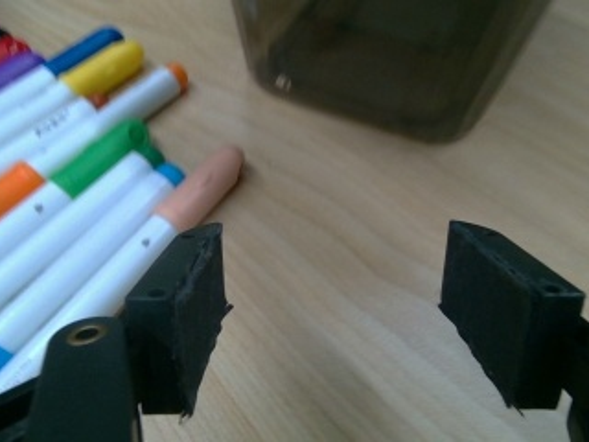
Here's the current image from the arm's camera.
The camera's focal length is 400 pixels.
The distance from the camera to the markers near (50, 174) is 16.9 centimeters.
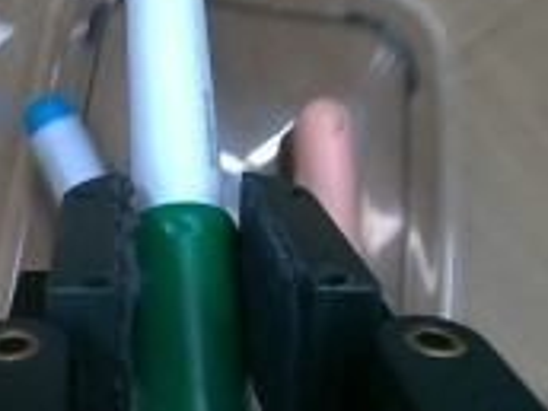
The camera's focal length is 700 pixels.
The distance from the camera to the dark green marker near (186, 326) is 8.7 centimeters.
